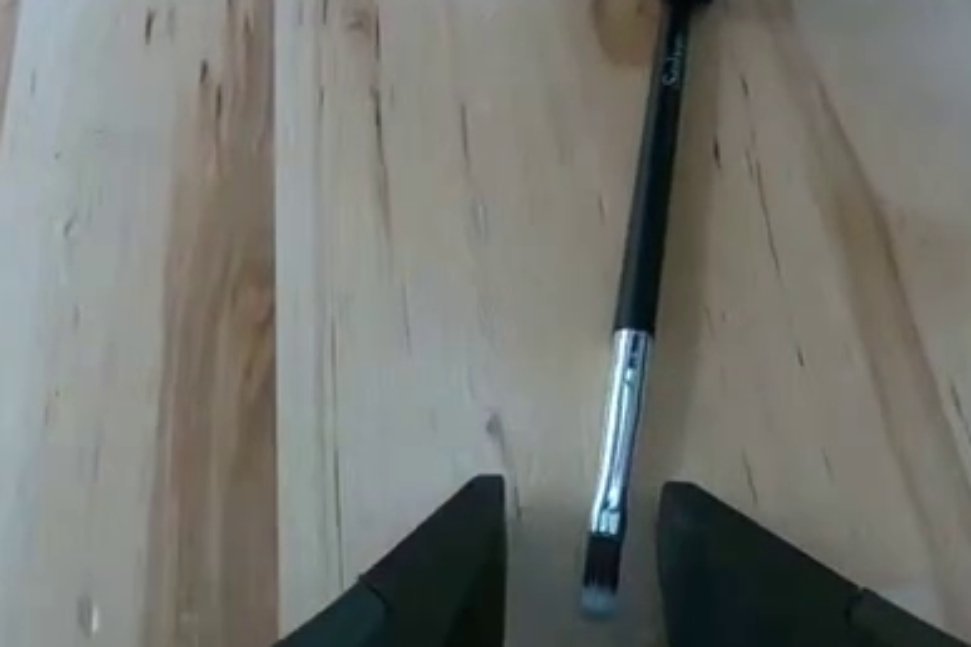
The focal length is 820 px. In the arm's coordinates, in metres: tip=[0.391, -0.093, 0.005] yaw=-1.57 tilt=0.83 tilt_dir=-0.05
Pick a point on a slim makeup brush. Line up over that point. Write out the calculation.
Slim makeup brush: at (641, 302)
Going straight down, the gripper lands at: (597, 526)
Offset right in the picture ≈ 0.007 m
Offset up in the picture ≈ 0.032 m
Picture right, in the arm's axes = (cos(yaw), sin(yaw)) = (cos(-1.57), sin(-1.57)) = (0.001, -1.000)
Picture up, in the arm's axes = (-sin(yaw), cos(yaw)) = (1.000, 0.001)
Move = offset right · picture right + offset up · picture up = 0.007 · (0.001, -1.000) + 0.032 · (1.000, 0.001) = (0.032, -0.007) m
Target = tip + move = (0.391, -0.093) + (0.032, -0.007) = (0.423, -0.100) m
Length of the move = √(0.032² + (-0.007)²) = 0.033 m
Lined up before moving (within 0.02 m)? 0.033 ≥ 0.02, so no
